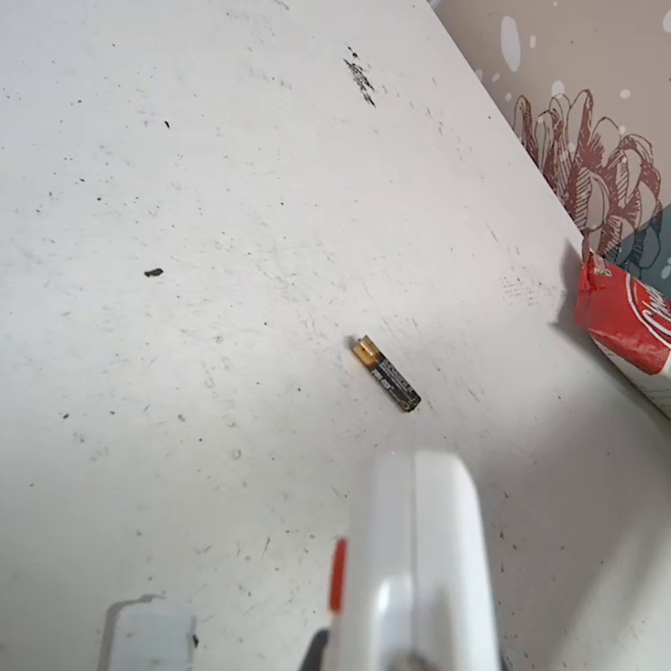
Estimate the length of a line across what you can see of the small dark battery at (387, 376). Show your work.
Physical size ≈ 4.3 cm
Edge pixels: (357, 341), (415, 407)
Apparent size = √((415 - 357)² + (407 - 341)²) = 88 px
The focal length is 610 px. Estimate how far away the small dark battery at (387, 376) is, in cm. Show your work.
Distance from the camera = focal length × physical size / apparent size = 610 × 4.3 / 88 = 29.8 cm
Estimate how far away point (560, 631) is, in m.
0.307
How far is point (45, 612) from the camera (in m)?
0.166
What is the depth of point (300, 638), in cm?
21.1
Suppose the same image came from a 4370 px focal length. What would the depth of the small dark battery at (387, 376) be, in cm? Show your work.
Distance from the camera = focal length × physical size / apparent size = 4370 × 4.3 / 88 = 213.5 cm
